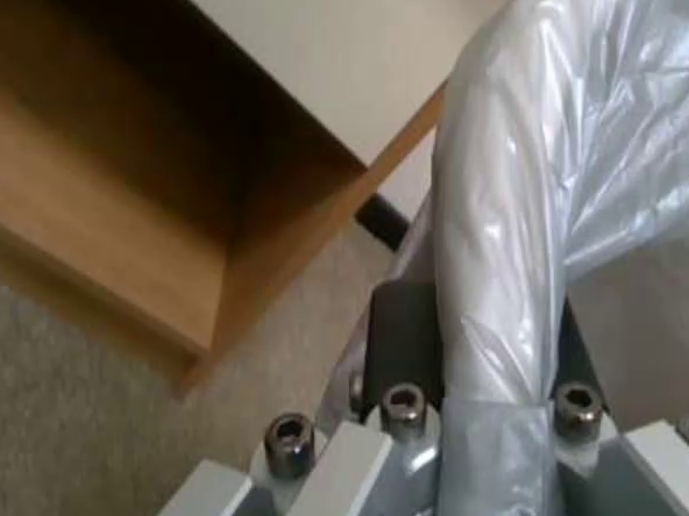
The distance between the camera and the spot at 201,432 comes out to 53.2 cm.
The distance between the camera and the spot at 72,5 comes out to 54.5 cm.
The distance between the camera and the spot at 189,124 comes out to 58.6 cm.
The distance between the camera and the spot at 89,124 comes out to 50.8 cm.
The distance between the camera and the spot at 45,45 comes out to 50.8 cm.
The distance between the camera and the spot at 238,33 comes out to 31.4 cm.
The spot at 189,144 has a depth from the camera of 57.6 cm.
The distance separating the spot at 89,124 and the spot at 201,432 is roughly 22.4 cm.
